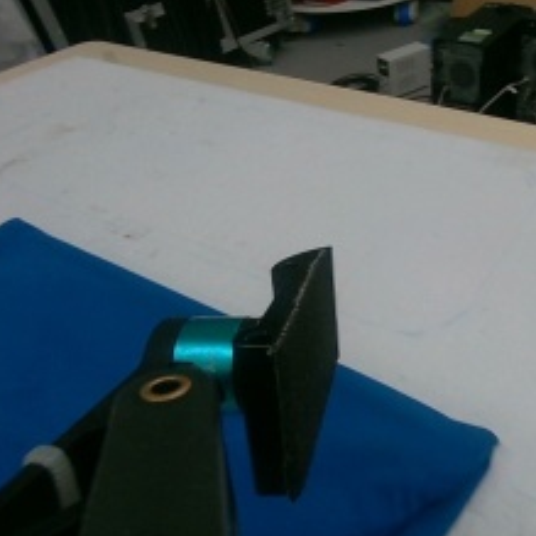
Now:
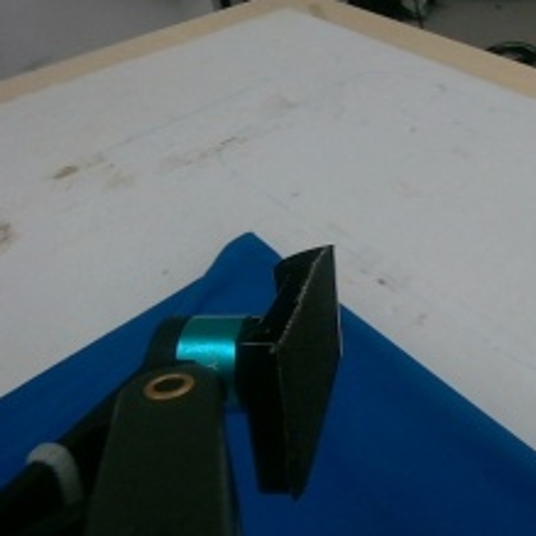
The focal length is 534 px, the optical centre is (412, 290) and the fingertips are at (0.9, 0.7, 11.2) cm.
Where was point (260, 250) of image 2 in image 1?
[26, 229]
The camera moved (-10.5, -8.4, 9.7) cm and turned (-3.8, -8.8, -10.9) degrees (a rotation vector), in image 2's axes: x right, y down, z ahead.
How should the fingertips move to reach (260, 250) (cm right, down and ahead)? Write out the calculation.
In image 1: (26, 229)
Lens distortion: small
Without the rotation = (26, 229) rotated by (3.8, 8.8, 10.9) degrees = (154, 141)
Parallax in y = 141 - 250 = -109 px
Pixels from centre = 141 - 290 = -149 px
Depth = (focal length * move down - pixels from centre * move ahead) / parallax = (534 * (-8.4) - (-149) * 9.7) / (-109) = (-4485.6 - (-1445.3)) / (-109) = -3040.3 / (-109) = 27.9 cm
Right of the camera = (x - centre x) * depth / focal length = (260 - 412) * 27.9 / 534 = -7.9 cm
Down from the camera = (y - centre y) * depth / focal length = (250 - 290) * 27.9 / 534 = -2.1 cm
From the fingertips = (right, down, depth) - fingertips = (-7.9, -2.1, 27.9) - (0.9, 0.7, 11.2) = (-8.8, -2.8, 16.7) cm
Would closing now pinch that exact spot? no
